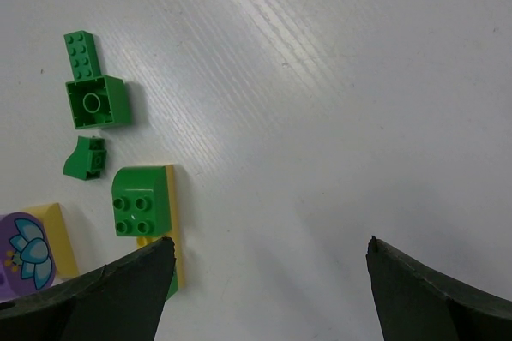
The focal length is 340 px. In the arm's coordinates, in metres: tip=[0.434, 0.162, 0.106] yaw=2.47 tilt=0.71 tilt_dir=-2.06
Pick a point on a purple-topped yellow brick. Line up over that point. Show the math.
Purple-topped yellow brick: at (26, 248)
Spot straight below the gripper: (295, 206)
Gap right in the picture: about -0.190 m
Gap up in the picture: about -0.029 m
Picture right, in the arm's axes = (cos(yaw), sin(yaw)) = (cos(2.47), sin(2.47)) = (-0.783, 0.622)
Picture up, in the arm's axes = (-sin(yaw), cos(yaw)) = (-0.622, -0.783)
Move = gap right * picture right + gap up * picture up = -0.190 * (-0.783, 0.622) + (-0.029) * (-0.622, -0.783) = (0.167, -0.095) m
New position = tip + move = (0.434, 0.162) + (0.167, -0.095) = (0.601, 0.067) m
Length of the move = sqrt(0.167^2 + (-0.095)^2) = 0.192 m
Lined up to begin with (within 0.02 m)? 0.192 >= 0.02, so no
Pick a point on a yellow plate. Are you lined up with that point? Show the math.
Yellow plate: at (176, 210)
Spot straight below the gripper: (295, 206)
Gap right in the picture: about -0.090 m
Gap up in the picture: about -0.005 m
Picture right, in the arm's axes = (cos(yaw), sin(yaw)) = (cos(2.47), sin(2.47)) = (-0.783, 0.622)
Picture up, in the arm's axes = (-sin(yaw), cos(yaw)) = (-0.622, -0.783)
Move = gap right * picture right + gap up * picture up = -0.090 * (-0.783, 0.622) + (-0.005) * (-0.622, -0.783) = (0.074, -0.052) m
New position = tip + move = (0.434, 0.162) + (0.074, -0.052) = (0.508, 0.110) m
Length of the move = sqrt(0.074^2 + (-0.052)^2) = 0.090 m
Lined up (within 0.02 m)? 0.090 >= 0.02, so no
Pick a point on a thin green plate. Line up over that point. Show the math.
Thin green plate: at (82, 56)
Spot straight below the gripper: (295, 206)
Gap right in the picture: about -0.149 m
Gap up in the picture: about 0.106 m
Picture right, in the arm's axes = (cos(yaw), sin(yaw)) = (cos(2.47), sin(2.47)) = (-0.783, 0.622)
Picture up, in the arm's axes = (-sin(yaw), cos(yaw)) = (-0.622, -0.783)
Move = gap right * picture right + gap up * picture up = -0.149 * (-0.783, 0.622) + 0.106 * (-0.622, -0.783) = (0.051, -0.176) m
New position = tip + move = (0.434, 0.162) + (0.051, -0.176) = (0.485, -0.014) m
Length of the move = sqrt(0.051^2 + (-0.176)^2) = 0.183 m
Lined up to begin with (within 0.02 m)? 0.183 >= 0.02, so no
